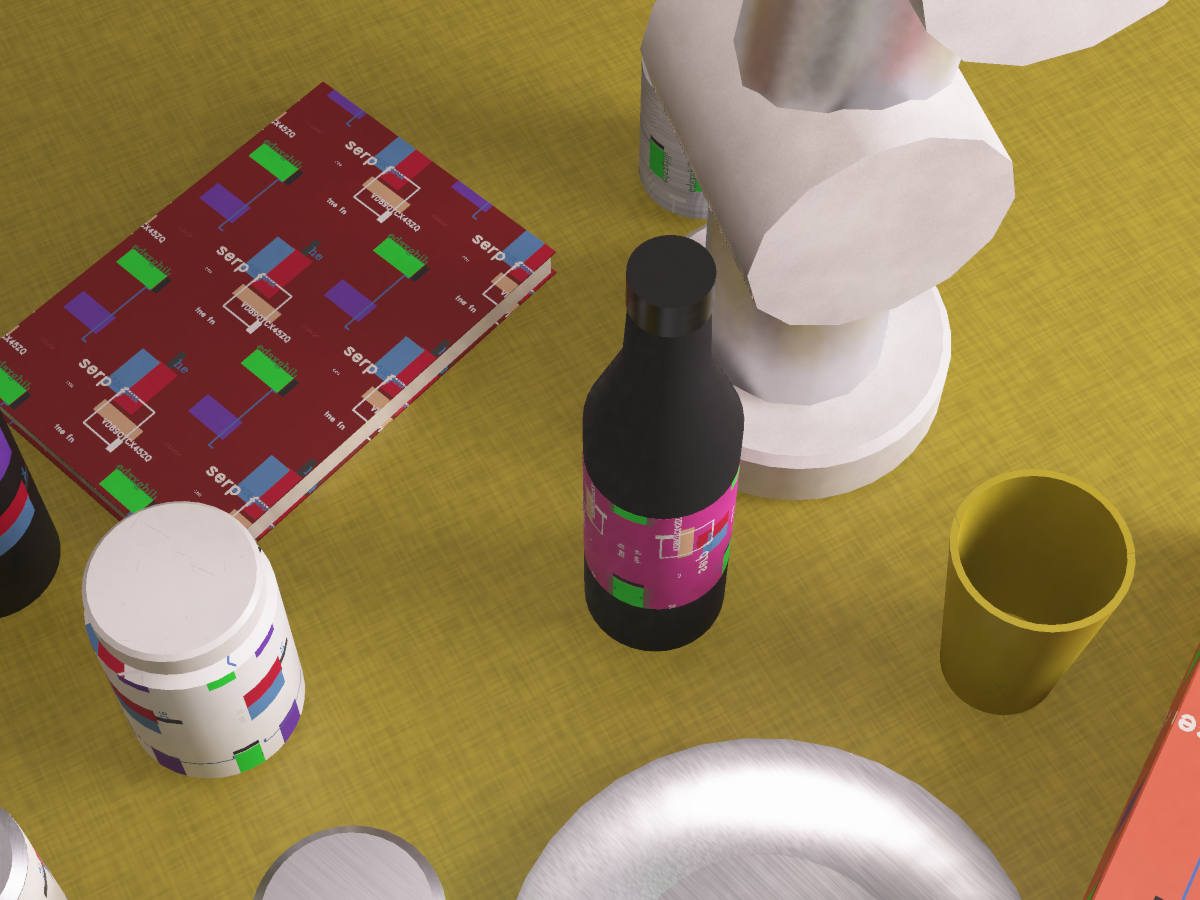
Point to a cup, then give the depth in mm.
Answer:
(1029, 575), 852 mm

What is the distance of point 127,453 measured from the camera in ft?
2.958

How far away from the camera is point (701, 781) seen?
829 millimetres

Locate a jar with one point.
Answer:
(194, 638)

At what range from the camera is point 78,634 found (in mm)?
876

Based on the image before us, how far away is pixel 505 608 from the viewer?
34.74 inches

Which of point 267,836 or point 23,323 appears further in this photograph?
point 23,323

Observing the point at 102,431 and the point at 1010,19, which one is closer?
the point at 1010,19

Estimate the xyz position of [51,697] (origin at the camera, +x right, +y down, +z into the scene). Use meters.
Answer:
(-0.228, 0.103, 0.861)

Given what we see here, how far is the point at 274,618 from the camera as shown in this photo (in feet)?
2.553

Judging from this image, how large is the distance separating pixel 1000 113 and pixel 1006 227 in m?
0.070

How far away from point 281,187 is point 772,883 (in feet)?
1.309

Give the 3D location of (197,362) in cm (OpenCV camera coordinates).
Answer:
(-18.0, -3.9, 92.6)

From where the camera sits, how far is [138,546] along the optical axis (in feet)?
2.526

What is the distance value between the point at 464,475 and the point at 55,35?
13.16 inches

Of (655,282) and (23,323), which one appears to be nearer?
(655,282)

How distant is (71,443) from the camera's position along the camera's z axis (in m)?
0.904

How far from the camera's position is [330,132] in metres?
0.993

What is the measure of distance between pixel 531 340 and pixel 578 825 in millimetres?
241
